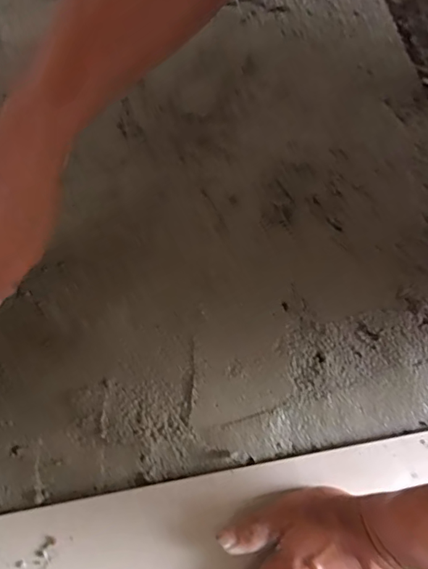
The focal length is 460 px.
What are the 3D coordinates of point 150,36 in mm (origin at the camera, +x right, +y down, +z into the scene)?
(-40, -142, 270)

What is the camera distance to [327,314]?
434mm

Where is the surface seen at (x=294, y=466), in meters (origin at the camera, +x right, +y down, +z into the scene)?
(0.060, 0.149, 0.377)

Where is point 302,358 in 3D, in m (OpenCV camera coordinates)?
(0.073, 0.068, 0.418)

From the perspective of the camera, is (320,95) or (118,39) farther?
(320,95)

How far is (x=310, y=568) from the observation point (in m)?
0.324

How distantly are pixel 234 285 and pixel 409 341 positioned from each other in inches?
6.28

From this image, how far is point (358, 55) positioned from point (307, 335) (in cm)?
31.9

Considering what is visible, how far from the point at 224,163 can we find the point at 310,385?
0.233 m

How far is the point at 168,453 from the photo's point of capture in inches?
14.98

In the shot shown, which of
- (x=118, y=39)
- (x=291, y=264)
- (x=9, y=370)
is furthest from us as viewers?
(x=291, y=264)

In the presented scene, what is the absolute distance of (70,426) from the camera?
37.3 centimetres

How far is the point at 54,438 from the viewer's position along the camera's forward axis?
369 millimetres

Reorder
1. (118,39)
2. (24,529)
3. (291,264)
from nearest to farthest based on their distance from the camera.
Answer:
(118,39) < (24,529) < (291,264)

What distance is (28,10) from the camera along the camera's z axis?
0.526m

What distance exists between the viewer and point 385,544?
0.325m

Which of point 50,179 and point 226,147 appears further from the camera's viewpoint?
point 226,147

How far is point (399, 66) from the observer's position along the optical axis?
540 millimetres

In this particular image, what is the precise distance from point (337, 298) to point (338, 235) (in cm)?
6.3

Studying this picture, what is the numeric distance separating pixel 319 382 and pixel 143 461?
16.5 centimetres

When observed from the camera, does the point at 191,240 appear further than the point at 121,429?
Yes

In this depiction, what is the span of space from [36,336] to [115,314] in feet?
0.240

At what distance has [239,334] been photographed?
419 millimetres
